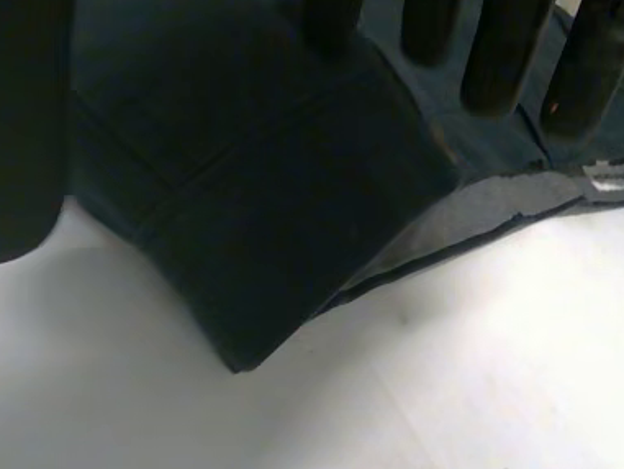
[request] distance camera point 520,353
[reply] I'd say 22.2 cm.
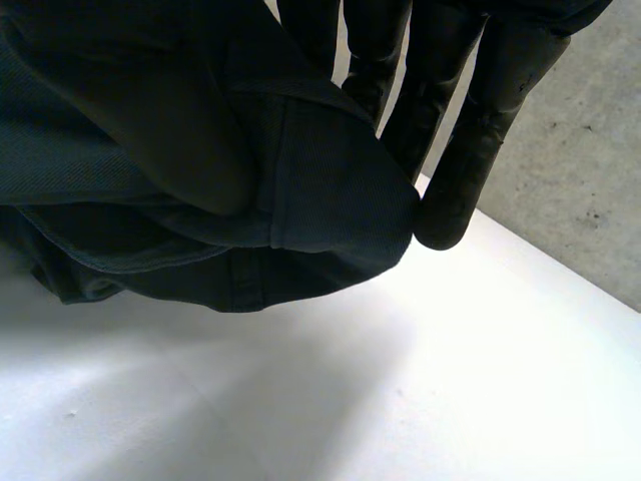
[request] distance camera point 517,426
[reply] I'd say 22.8 cm.
